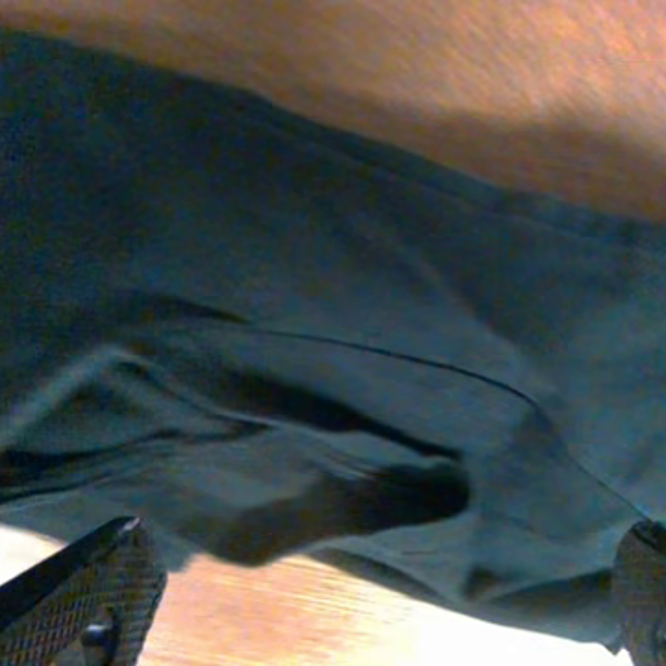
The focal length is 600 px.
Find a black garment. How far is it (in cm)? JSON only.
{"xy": [178, 313], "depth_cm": 17.4}
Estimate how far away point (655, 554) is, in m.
0.083
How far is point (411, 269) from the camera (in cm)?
16.5
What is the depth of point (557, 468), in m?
0.174
